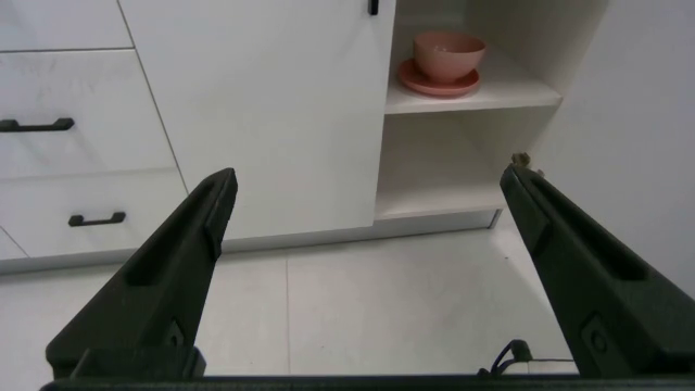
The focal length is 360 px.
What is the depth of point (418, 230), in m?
0.965
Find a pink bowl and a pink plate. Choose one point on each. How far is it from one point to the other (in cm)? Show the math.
Pink bowl: pixel (450, 53), depth ~ 67.8 cm
Pink plate: pixel (411, 76), depth ~ 73.7 cm
Difference across the image ~ 6.8 cm
Depth difference = 73.7 - 67.8 = 5.9 cm
Total distance = sqrt(difference across the image**2 + depth difference**2) = sqrt(6.8**2 + 5.9**2) = 9.0 cm
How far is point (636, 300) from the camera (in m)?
0.073
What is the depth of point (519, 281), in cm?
87.9
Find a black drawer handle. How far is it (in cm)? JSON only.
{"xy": [76, 222], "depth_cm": 70.9}
